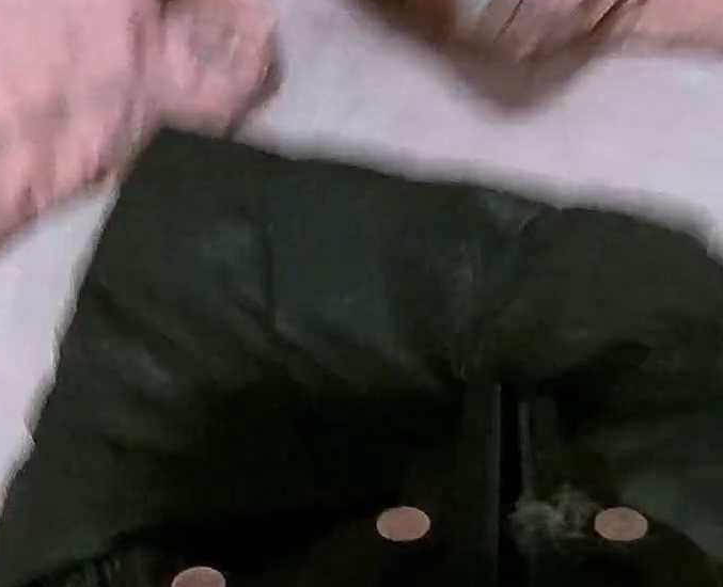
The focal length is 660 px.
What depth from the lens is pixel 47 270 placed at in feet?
0.58

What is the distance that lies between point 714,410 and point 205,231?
0.14 metres

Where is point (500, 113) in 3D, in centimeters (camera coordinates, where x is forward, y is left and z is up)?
(27.3, -5.9, 7.8)

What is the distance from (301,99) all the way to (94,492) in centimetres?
17.6

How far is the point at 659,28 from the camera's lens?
1.094 ft

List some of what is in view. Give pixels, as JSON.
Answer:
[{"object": "black jacket", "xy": [394, 283]}]

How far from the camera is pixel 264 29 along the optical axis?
0.23 meters

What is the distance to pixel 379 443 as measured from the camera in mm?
139

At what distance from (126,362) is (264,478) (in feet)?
0.16

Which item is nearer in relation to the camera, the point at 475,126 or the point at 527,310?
the point at 527,310

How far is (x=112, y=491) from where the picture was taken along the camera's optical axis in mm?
133

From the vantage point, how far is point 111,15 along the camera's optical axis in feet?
0.68

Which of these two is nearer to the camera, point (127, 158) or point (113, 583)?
point (113, 583)

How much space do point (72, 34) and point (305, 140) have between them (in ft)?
0.31

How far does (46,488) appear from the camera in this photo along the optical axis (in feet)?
0.44

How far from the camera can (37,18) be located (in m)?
0.20

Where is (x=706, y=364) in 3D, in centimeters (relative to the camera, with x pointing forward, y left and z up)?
(13.7, -7.9, -1.8)

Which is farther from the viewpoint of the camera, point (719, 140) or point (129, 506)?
point (719, 140)
